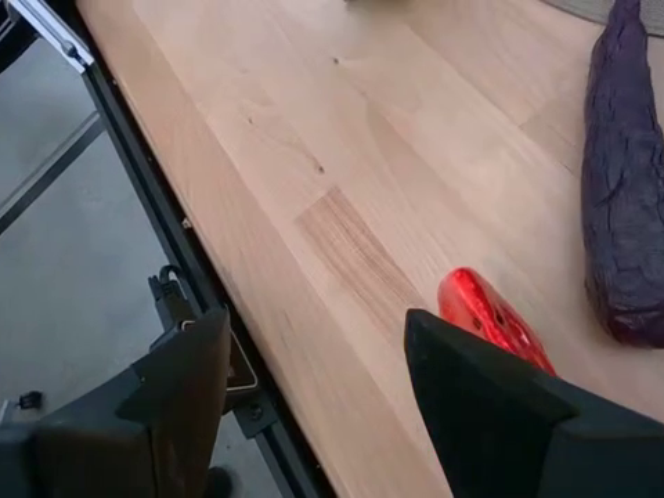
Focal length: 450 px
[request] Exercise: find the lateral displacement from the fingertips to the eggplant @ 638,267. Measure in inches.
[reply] Around 5.0 inches right.
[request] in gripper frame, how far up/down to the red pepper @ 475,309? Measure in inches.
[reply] Go 1.0 inches down.
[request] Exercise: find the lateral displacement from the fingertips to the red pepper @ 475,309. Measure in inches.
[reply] Around 2.4 inches right.
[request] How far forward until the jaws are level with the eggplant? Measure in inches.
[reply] Estimated 2.5 inches.
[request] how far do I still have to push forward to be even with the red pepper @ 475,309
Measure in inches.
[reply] About 2.2 inches, forward only.
